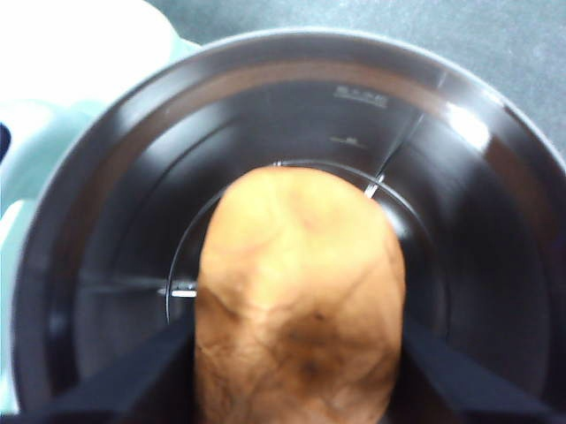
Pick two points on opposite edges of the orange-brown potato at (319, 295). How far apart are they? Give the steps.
Physical span ≈ 4.2 cm
Endpoints: (198, 295), (404, 295)
Span in the image = 404 − 198 = 206 px
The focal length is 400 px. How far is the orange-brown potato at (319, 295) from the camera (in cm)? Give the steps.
Depth = focal length × physical span / span in the image = 400 × 4.2 / 206 = 8.2 cm
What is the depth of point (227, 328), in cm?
7.6
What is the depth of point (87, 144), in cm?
10.5
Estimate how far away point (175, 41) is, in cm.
17.2
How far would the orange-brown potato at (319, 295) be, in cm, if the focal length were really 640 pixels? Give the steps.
Depth = focal length × physical span / span in the image = 640 × 4.2 / 206 = 13.0 cm
